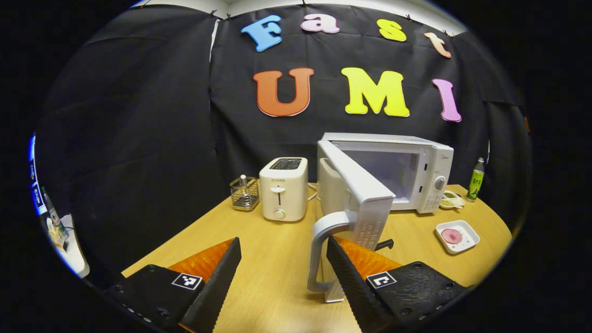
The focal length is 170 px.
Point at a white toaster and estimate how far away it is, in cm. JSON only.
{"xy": [283, 175], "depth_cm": 40.4}
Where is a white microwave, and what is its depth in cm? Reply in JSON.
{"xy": [405, 160], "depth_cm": 45.0}
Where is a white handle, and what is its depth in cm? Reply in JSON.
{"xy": [332, 223], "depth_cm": 13.6}
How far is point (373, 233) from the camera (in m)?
0.120
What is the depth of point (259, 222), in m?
0.442
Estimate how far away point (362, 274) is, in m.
0.080
